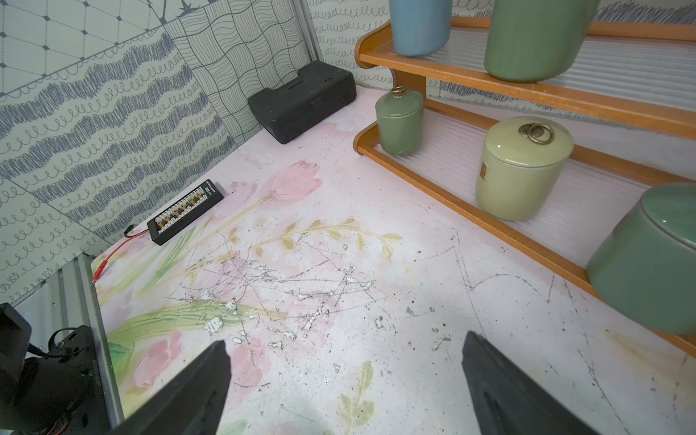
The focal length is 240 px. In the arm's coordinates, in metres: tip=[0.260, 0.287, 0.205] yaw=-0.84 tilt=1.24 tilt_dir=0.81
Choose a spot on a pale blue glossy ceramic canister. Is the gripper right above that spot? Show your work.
Pale blue glossy ceramic canister: pixel (421, 19)
Where the gripper would land: (390, 418)
Gap right in the image: about 0.097 m
Gap up in the image: about 0.325 m
Image right, in the arm's axes = (cos(yaw), sin(yaw)) = (cos(-0.84), sin(-0.84)) = (0.667, -0.745)
Image up, in the arm's axes = (-sin(yaw), cos(yaw)) = (0.745, 0.667)
Move = gap right * image right + gap up * image up = 0.097 * (0.667, -0.745) + 0.325 * (0.745, 0.667) = (0.307, 0.145) m
Target = tip + move = (0.260, 0.287) + (0.307, 0.145) = (0.567, 0.432) m
Length of the move = sqrt(0.307^2 + 0.145^2) = 0.340 m
Lined up (within 0.02 m)? 0.340 >= 0.02, so no
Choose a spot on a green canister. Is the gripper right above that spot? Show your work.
Green canister: pixel (400, 104)
Where the gripper would land: (390, 418)
Gap right in the image: about 0.067 m
Gap up in the image: about 0.339 m
Image right, in the arm's axes = (cos(yaw), sin(yaw)) = (cos(-0.84), sin(-0.84)) = (0.667, -0.745)
Image up, in the arm's axes = (-sin(yaw), cos(yaw)) = (0.745, 0.667)
Move = gap right * image right + gap up * image up = 0.067 * (0.667, -0.745) + 0.339 * (0.745, 0.667) = (0.297, 0.176) m
Target = tip + move = (0.260, 0.287) + (0.297, 0.176) = (0.557, 0.463) m
Length of the move = sqrt(0.297^2 + 0.176^2) = 0.345 m
Lined up (within 0.02 m)? 0.345 >= 0.02, so no
